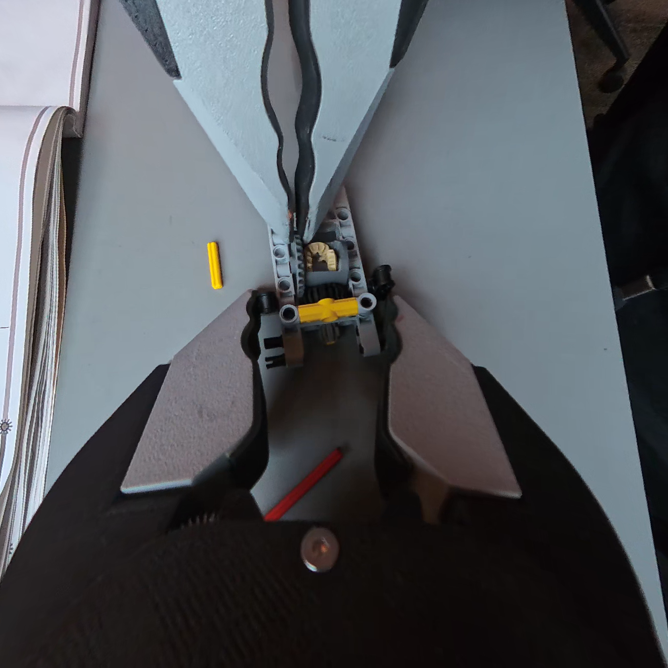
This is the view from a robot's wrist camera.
closest between the spot at column 355, row 103 and the spot at column 204, row 506: The spot at column 204, row 506
measured depth of the spot at column 145, row 214: 6 inches
distance camera to the spot at column 11, row 280: 5 inches
est. distance the spot at column 11, row 280 to the spot at column 222, row 16: 6 inches
distance between the spot at column 347, row 292 and the spot at column 355, row 103: 3 inches
